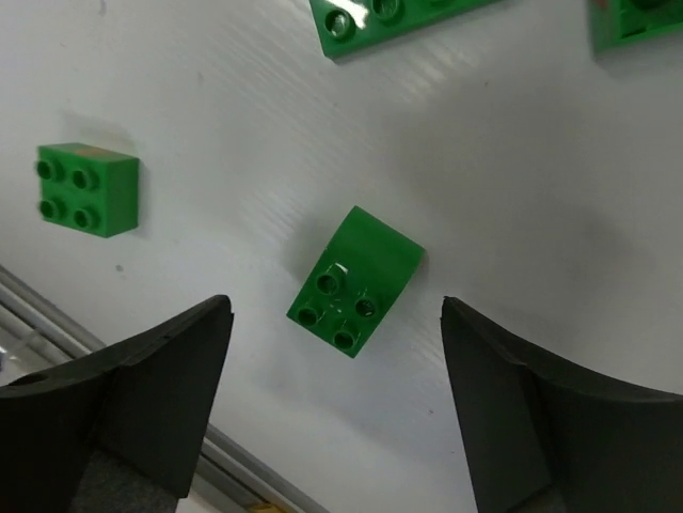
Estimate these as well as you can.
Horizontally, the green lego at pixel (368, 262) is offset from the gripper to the right.
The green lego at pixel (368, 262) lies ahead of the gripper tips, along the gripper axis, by 0.013 metres.
